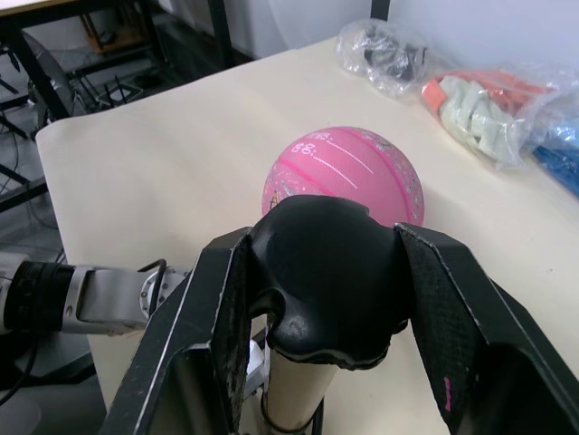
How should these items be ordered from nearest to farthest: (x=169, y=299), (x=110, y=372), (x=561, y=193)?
1. (x=169, y=299)
2. (x=110, y=372)
3. (x=561, y=193)

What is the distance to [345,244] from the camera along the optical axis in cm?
8.4

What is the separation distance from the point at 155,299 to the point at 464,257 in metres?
0.299

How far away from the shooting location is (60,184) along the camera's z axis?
0.602 metres

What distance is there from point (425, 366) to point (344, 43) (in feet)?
2.761

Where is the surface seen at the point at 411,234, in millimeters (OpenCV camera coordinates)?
(29, 5, 85)

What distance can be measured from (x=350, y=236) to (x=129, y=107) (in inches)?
31.93

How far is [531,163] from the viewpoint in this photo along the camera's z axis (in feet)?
1.848

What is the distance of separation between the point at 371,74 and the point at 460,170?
1.025ft

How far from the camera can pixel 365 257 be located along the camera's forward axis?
0.271ft

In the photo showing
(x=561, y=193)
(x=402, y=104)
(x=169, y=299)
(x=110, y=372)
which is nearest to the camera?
(x=169, y=299)

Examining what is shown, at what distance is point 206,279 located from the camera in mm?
68

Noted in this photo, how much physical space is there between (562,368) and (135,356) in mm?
68

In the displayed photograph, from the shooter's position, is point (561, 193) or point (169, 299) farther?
point (561, 193)

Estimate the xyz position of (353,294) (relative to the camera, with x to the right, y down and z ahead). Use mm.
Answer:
(14, 17, 78)

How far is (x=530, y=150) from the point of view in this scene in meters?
0.549

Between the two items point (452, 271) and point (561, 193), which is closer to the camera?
point (452, 271)

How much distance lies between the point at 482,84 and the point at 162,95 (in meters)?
0.657

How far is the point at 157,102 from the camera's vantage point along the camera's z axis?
0.771m

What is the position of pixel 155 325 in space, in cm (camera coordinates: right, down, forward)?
(-2.4, 1.9, 6.2)

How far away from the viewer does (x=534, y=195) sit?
51.5 centimetres

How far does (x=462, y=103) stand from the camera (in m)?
0.600
